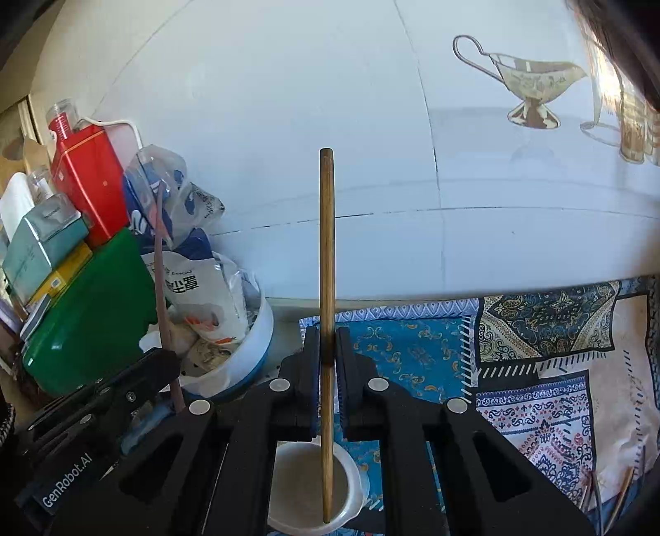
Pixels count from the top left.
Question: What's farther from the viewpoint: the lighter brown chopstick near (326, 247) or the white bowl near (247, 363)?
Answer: white bowl

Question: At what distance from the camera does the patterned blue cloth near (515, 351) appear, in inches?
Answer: 9.5

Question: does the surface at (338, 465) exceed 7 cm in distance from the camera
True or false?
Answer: True

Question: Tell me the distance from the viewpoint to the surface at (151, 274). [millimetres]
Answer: 269

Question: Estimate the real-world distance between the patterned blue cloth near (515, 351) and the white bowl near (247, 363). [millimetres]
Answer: 331

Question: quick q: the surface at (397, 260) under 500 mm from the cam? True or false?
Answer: True

